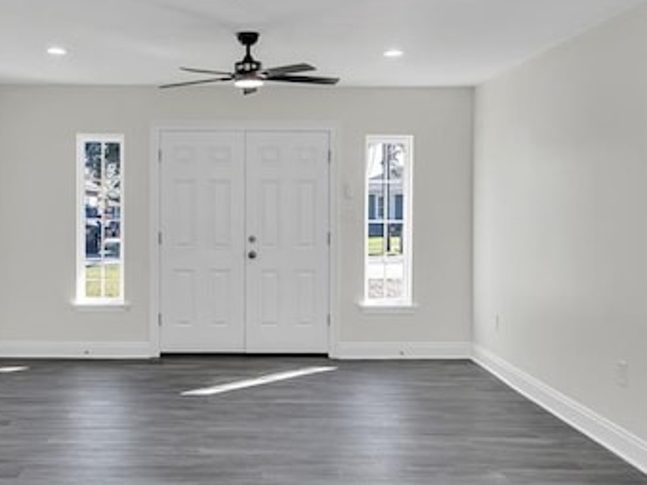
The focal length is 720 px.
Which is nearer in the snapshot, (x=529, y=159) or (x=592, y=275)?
(x=592, y=275)

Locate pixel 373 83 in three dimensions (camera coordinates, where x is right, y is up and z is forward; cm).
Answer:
(41, 137, 622)

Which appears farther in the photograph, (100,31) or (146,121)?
(146,121)

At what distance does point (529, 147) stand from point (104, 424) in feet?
11.5

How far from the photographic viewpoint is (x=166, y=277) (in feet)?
20.8

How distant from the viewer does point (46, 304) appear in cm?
616

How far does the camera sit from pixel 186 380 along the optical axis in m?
5.48

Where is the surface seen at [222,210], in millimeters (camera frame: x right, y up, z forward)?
(-921, 285, 6418)

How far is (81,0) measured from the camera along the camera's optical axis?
3.58 m

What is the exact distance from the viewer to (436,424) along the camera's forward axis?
15.0ft

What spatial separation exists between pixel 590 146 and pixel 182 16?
99.1 inches

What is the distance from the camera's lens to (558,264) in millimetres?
4909

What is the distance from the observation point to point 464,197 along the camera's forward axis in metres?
6.60

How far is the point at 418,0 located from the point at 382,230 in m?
3.04

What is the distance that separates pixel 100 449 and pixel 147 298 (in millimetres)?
2565

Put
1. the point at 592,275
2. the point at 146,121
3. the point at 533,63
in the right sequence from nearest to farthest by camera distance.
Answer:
the point at 592,275 → the point at 533,63 → the point at 146,121

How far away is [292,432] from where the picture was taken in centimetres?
428

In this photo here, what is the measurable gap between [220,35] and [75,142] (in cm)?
238

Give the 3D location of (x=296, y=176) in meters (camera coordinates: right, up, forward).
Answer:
(-0.25, 0.59, 6.47)

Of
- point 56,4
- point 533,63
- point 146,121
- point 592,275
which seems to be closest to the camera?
point 56,4

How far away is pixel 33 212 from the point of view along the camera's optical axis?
6109mm

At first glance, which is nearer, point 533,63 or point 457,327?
point 533,63

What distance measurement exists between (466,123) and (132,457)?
4.24 m
